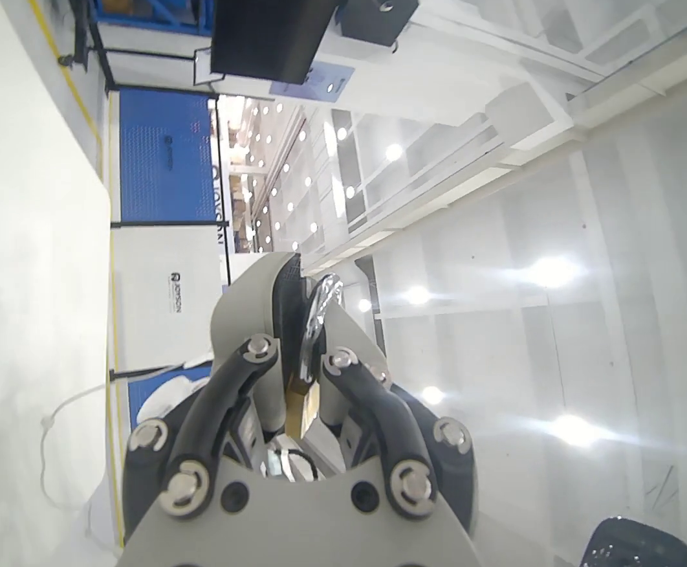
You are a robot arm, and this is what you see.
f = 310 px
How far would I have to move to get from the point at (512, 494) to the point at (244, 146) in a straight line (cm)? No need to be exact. Approximately 848 cm.
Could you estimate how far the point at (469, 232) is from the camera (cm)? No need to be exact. Approximately 423 cm.
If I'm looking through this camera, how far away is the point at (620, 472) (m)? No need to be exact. Approximately 2.81 m.
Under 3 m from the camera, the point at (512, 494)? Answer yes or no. No.
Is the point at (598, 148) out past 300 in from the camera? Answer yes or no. No.
